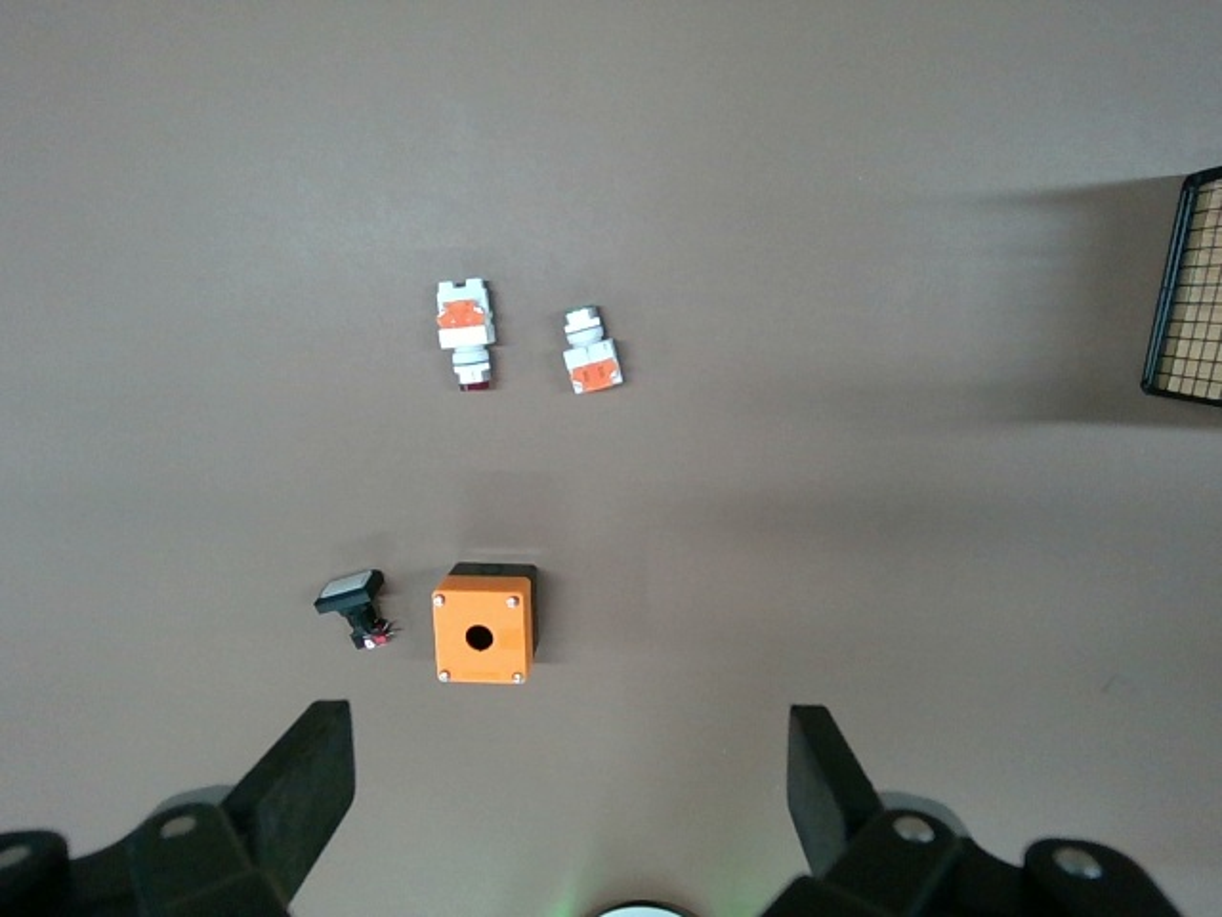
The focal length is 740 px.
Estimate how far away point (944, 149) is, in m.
0.534
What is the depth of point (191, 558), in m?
0.642
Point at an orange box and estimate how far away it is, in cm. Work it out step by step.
Pixel: (485, 625)
Edge pixels: (434, 623), (535, 623)
Apparent size = 535 − 434 = 101 px
True size ≈ 7.8 cm
Depth = focal length × true size ÷ apparent size = 740 × 7.8 ÷ 101 = 57.1 cm
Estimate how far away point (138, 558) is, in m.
0.645
